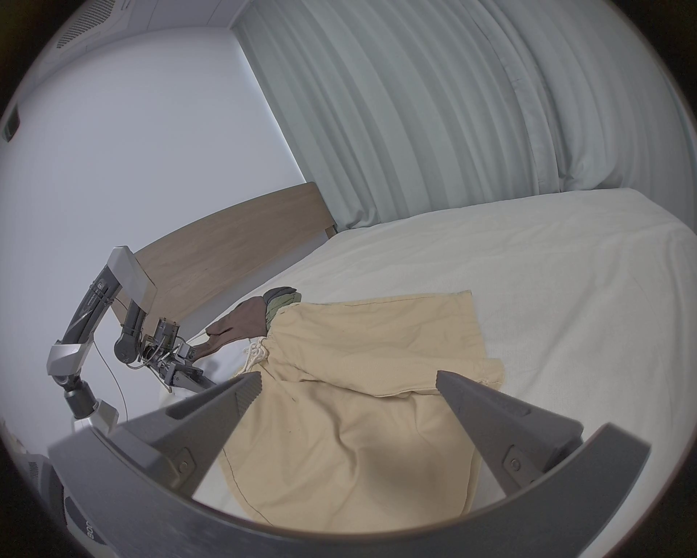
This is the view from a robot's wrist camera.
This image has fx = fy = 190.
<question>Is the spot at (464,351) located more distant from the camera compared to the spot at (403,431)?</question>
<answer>Yes.</answer>
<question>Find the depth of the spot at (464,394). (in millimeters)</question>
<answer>The camera is 65 mm from the spot at (464,394).</answer>
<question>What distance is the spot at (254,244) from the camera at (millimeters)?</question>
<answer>About 1041 mm from the camera.</answer>
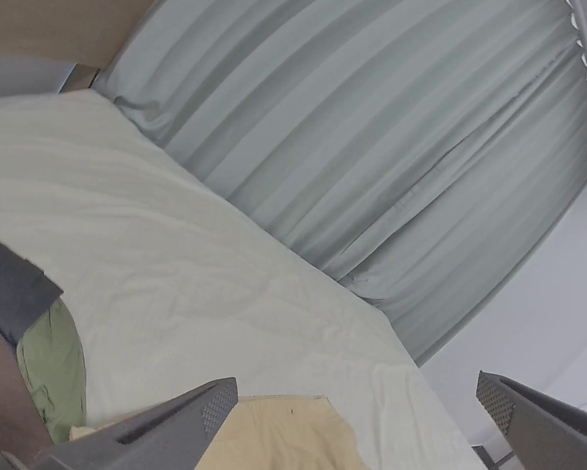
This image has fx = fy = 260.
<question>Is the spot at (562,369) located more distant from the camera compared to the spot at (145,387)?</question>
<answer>Yes.</answer>
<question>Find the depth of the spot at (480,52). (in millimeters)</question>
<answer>The camera is 942 mm from the spot at (480,52).</answer>
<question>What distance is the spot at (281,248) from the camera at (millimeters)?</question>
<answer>About 1200 mm from the camera.</answer>
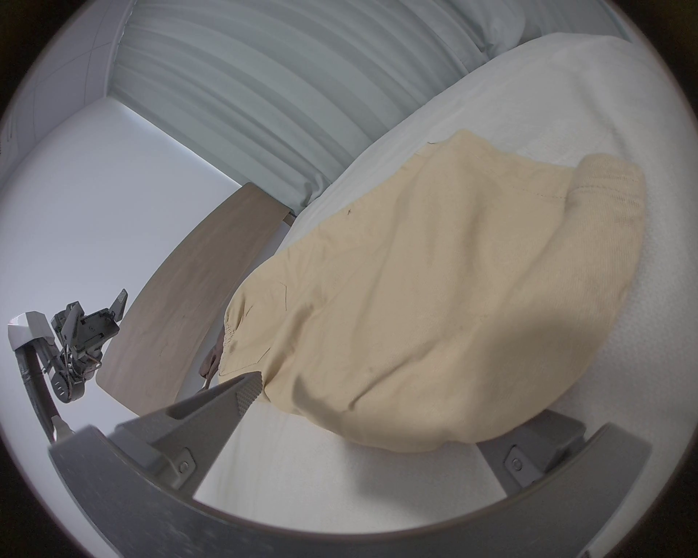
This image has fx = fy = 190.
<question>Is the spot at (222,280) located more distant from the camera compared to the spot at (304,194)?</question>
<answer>No.</answer>
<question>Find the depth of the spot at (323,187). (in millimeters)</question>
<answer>The camera is 1172 mm from the spot at (323,187).</answer>
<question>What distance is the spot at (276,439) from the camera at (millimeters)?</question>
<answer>About 123 mm from the camera.</answer>
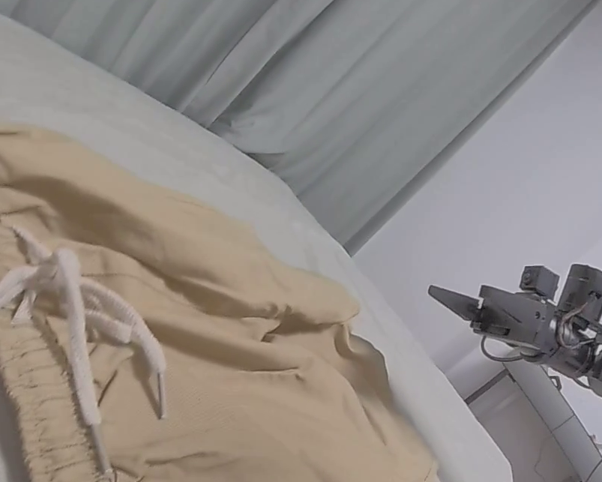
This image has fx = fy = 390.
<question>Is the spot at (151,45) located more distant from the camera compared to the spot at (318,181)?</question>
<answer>No.</answer>
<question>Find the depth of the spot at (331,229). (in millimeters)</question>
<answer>The camera is 2235 mm from the spot at (331,229).</answer>
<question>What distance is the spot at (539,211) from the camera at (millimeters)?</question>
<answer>About 2112 mm from the camera.</answer>
